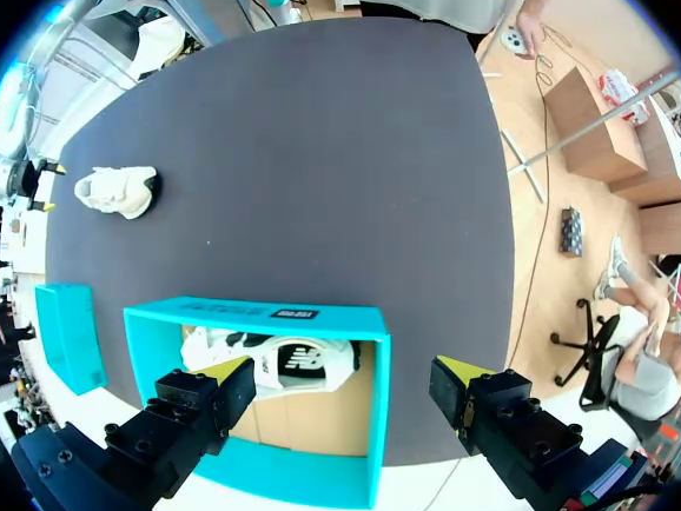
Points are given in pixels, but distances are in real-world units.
What distance separates the point at (x=470, y=168) from the point at (x=450, y=364)? Roughly is fine.
369mm.
Depth to the point at (x=481, y=277), please. Roughly is fine.
351mm.
The point at (x=458, y=80) is it farther from camera than the point at (x=517, y=331)? (Y/N)
N.
What's the length of the vector from the point at (x=481, y=277) to the point at (x=517, y=331)? Roughly is fine.
1043mm.
Report the depth value at the point at (x=316, y=227). Roughly is fine.
376mm.
Distance of the point at (x=179, y=219) from camera < 180mm? (Y/N)
N.
Which is further into the scene, the point at (x=470, y=168) or the point at (x=450, y=364)?
The point at (x=470, y=168).
